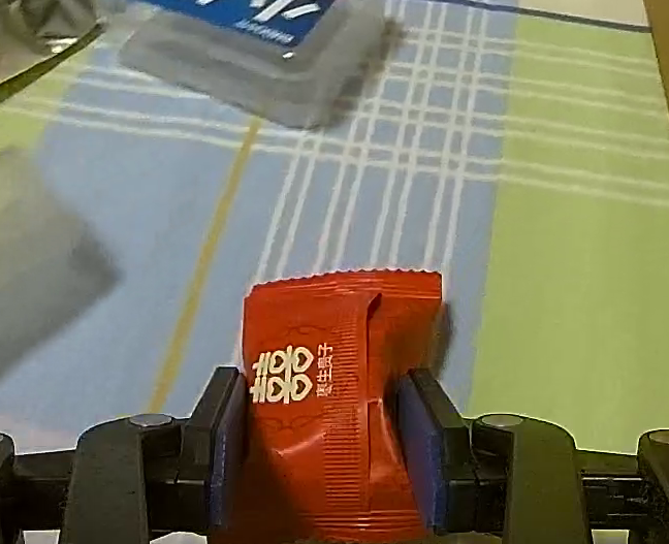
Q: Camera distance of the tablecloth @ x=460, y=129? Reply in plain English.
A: The depth is 8.9 in.
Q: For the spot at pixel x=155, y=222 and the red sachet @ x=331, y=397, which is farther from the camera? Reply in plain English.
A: The spot at pixel x=155, y=222.
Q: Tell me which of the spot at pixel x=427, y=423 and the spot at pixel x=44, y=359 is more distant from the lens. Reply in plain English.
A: The spot at pixel x=44, y=359 is the more distant one.
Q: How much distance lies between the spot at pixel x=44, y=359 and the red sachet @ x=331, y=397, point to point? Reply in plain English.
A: Around 3.8 in, point to point.
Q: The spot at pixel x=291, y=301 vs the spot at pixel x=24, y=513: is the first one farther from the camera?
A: Yes.
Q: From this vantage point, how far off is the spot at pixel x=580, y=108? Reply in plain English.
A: The spot at pixel x=580, y=108 sits about 9.0 in away.
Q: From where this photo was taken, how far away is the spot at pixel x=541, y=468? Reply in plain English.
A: That's 3.4 in.
